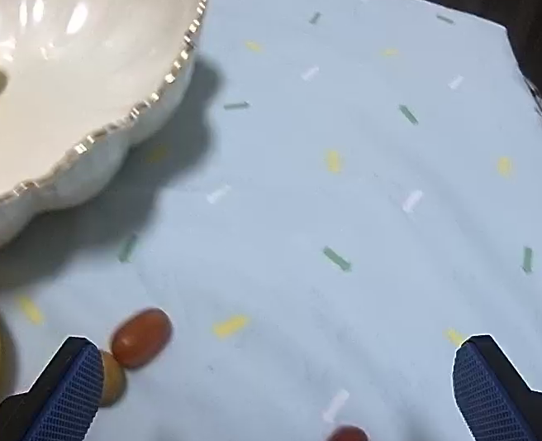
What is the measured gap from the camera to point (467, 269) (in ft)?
0.732

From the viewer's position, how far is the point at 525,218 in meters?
0.237

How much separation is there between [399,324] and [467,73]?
7.58 inches

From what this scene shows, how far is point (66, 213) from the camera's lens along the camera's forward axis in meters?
0.247

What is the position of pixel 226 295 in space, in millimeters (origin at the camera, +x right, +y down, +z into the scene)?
(-19, 33, 220)

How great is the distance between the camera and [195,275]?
22.6cm

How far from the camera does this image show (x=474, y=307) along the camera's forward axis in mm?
211

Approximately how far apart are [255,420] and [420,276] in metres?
0.097

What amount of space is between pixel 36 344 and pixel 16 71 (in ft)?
0.686

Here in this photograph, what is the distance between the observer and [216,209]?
0.249 metres

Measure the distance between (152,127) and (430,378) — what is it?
166 millimetres

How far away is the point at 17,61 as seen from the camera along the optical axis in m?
0.323

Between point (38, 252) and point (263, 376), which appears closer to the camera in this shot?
point (263, 376)

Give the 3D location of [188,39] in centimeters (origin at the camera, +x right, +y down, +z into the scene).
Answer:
(-4.1, -9.0, 24.1)

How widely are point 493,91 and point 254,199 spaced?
174 millimetres

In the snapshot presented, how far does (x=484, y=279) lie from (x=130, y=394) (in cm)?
16.3

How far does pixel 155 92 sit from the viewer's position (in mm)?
213

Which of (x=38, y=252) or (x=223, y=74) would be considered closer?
(x=38, y=252)

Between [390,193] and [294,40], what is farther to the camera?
[294,40]

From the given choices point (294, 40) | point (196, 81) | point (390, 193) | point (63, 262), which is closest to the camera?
point (63, 262)

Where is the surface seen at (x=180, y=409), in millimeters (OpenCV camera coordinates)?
(-36, 74, 189)

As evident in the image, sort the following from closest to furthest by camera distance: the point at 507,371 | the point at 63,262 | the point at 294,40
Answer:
the point at 507,371
the point at 63,262
the point at 294,40

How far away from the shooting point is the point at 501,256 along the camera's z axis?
0.741 ft
